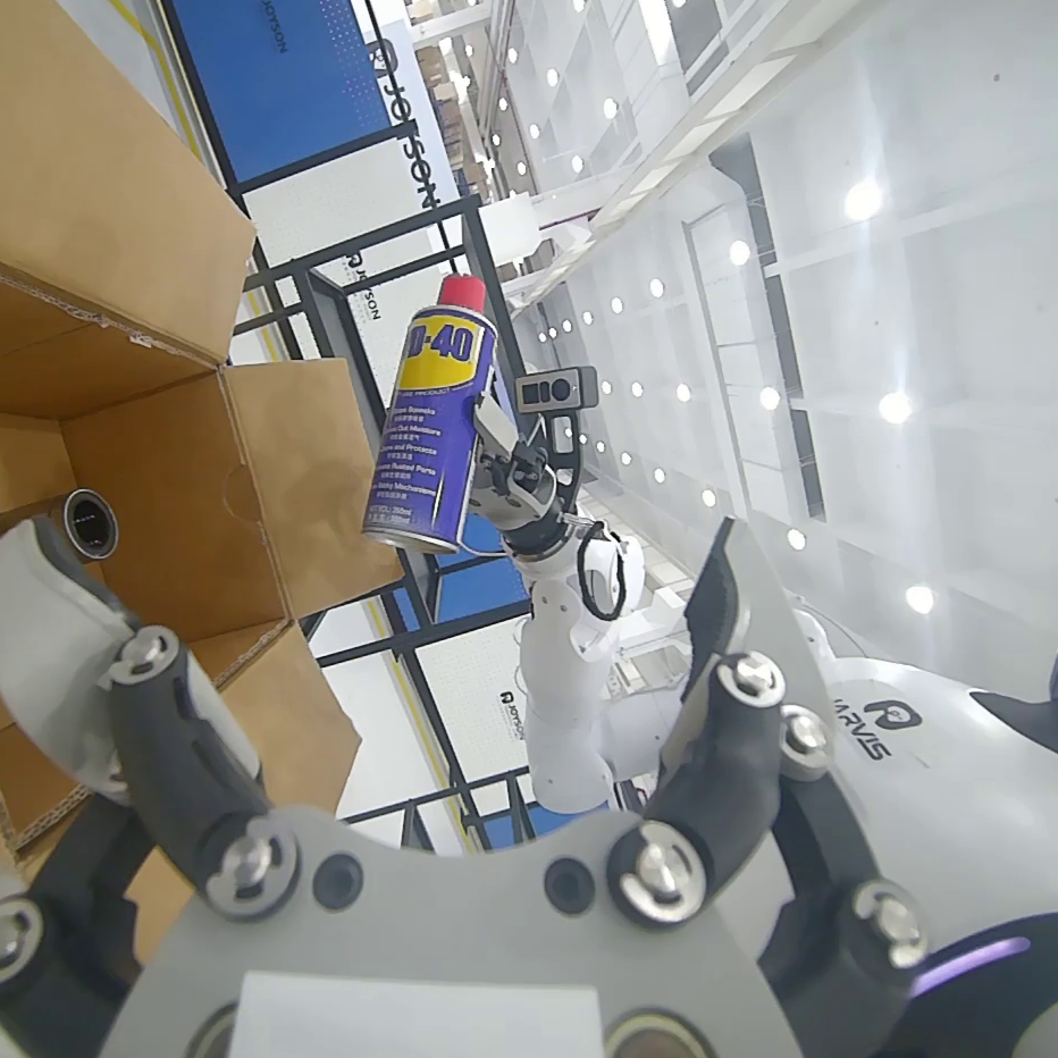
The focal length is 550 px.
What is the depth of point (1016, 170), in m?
2.946
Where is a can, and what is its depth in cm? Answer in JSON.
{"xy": [430, 423], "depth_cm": 34.5}
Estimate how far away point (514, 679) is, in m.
3.439
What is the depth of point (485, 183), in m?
6.552
